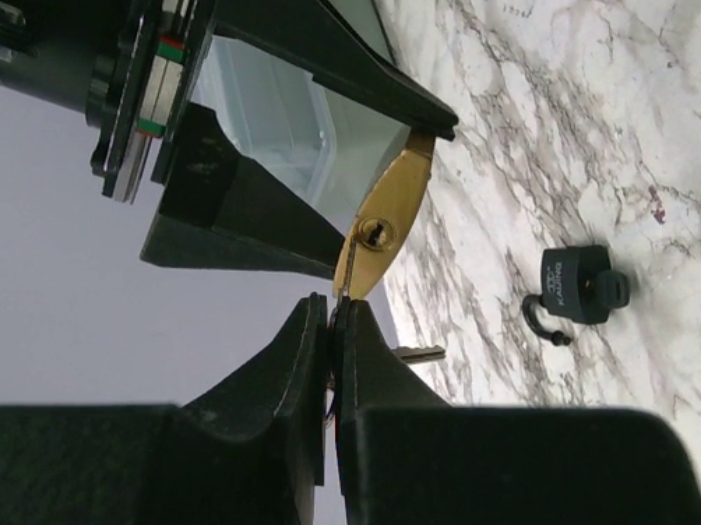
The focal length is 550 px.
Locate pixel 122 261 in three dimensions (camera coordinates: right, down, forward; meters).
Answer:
(-0.305, -0.001, 0.736)

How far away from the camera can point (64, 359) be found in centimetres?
68.2

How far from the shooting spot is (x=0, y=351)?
663mm

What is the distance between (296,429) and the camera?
0.07 meters

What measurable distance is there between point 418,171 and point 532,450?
0.418 feet

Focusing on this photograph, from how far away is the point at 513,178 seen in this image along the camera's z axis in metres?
0.48

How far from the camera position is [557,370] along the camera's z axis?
18.26 inches

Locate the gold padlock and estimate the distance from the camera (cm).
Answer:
(386, 214), 16.1 cm

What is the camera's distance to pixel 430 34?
0.57 meters

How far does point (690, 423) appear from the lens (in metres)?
0.35

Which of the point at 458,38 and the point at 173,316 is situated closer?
the point at 458,38

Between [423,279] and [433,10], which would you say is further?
[423,279]

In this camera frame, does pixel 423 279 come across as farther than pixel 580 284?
Yes

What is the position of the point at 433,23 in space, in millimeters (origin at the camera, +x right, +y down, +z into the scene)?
(87, -250, 560)

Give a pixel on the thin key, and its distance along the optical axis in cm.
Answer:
[348,272], 17.1 cm

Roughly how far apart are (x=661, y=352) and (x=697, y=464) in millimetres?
72

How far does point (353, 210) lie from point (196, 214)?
581mm

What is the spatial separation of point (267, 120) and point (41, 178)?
362 millimetres

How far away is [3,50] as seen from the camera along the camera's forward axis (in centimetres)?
16.0
